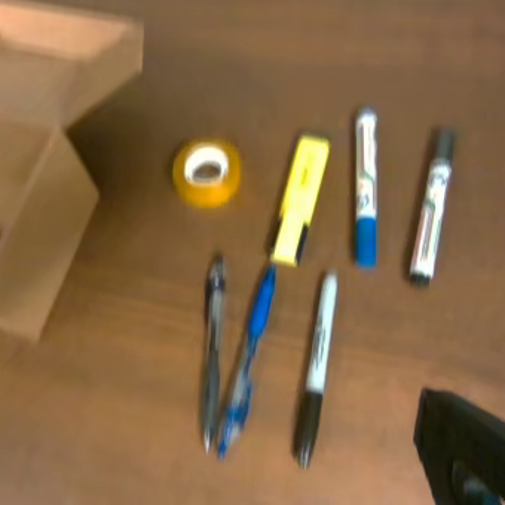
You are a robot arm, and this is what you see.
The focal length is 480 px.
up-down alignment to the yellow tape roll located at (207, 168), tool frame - 49mm down.
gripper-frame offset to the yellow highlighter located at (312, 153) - 101mm right, 32mm down, 320mm forward.
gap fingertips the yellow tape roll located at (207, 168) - 336mm.
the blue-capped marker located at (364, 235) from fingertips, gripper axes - 134mm right, 82mm down, 265mm forward.
